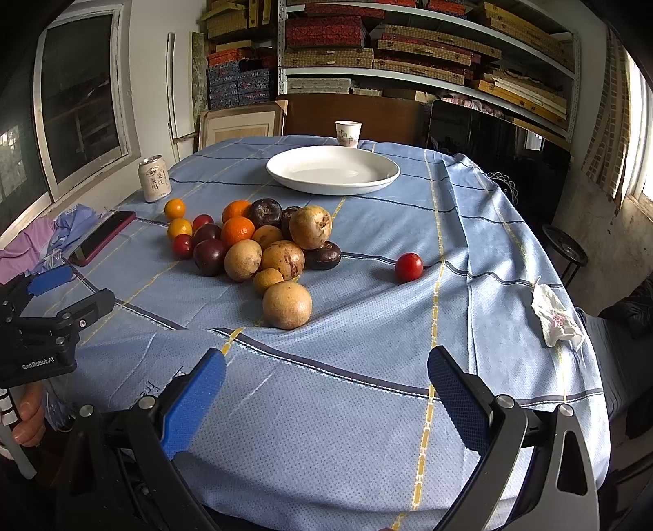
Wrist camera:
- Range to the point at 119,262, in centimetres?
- Maybe 27.5 cm.
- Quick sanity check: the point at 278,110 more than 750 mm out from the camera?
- yes
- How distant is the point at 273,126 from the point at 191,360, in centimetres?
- approx 155.5 cm
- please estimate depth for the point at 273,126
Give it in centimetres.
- Maybe 132.7 cm.
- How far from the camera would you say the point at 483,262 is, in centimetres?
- I'd estimate 29.0 cm.
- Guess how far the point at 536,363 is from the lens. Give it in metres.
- It's roughly 0.178 m from the lens.
